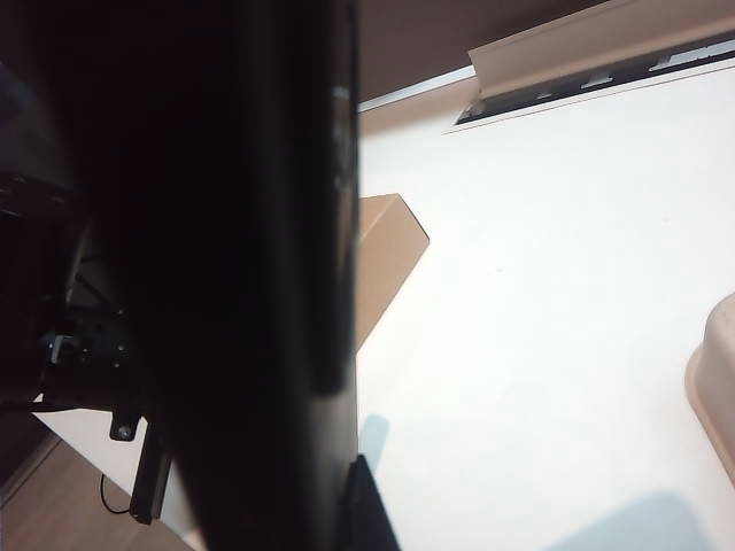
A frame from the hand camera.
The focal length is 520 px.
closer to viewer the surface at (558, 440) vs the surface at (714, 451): the surface at (714, 451)
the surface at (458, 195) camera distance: 572 millimeters
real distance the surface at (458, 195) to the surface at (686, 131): 217 millimeters
